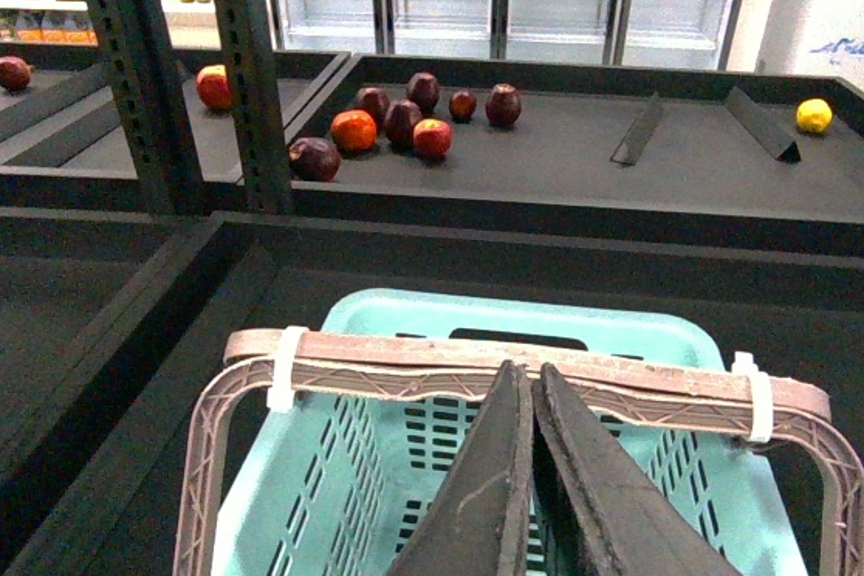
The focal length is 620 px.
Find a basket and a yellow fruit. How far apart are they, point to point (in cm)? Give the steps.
Basket: pixel (440, 321), depth ≈ 46.7 cm
Yellow fruit: pixel (813, 113), depth ≈ 123.7 cm
Gap in the image plane ≈ 78.8 cm
Depth gap = 123.7 - 46.7 = 77.0 cm
Total distance = sqrt(gap in the image plane^2 + depth gap^2) = sqrt(78.8^2 + 77.0^2) = 110.2 cm
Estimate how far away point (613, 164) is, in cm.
110.1
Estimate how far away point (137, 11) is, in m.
0.70
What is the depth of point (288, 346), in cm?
26.1
